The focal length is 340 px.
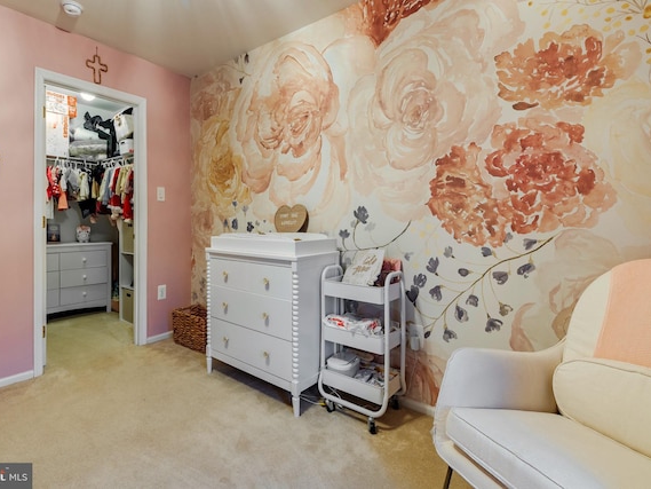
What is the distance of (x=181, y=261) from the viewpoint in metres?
3.23

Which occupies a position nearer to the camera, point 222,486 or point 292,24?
point 222,486

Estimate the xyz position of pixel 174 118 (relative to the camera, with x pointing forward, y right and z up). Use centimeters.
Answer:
(312, -140, 116)

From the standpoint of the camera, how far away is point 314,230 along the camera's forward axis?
2405 millimetres

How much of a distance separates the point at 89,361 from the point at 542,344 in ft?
9.84

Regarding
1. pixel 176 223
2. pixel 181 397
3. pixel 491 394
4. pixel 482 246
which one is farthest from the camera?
pixel 176 223

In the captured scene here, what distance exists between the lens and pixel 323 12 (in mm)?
2213

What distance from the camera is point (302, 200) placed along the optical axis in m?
2.47

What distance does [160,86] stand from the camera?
300cm

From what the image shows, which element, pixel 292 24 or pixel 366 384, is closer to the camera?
pixel 366 384

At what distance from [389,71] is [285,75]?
2.89 ft

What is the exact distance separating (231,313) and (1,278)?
60.1 inches

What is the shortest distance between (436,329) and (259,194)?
1.68 meters

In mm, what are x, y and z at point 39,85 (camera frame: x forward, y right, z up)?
(2306, -1972, 1095)

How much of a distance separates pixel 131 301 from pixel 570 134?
150 inches

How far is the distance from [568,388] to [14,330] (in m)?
3.11

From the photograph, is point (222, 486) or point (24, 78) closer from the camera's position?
point (222, 486)

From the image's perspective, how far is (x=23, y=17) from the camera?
2.22 m

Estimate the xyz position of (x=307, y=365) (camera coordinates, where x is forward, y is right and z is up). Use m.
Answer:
(1.95, -0.11, -0.69)

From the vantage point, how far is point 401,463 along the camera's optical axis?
4.98 ft

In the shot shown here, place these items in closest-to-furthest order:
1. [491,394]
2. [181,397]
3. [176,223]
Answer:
1. [491,394]
2. [181,397]
3. [176,223]

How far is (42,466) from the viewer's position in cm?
145

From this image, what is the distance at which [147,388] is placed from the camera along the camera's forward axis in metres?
2.16
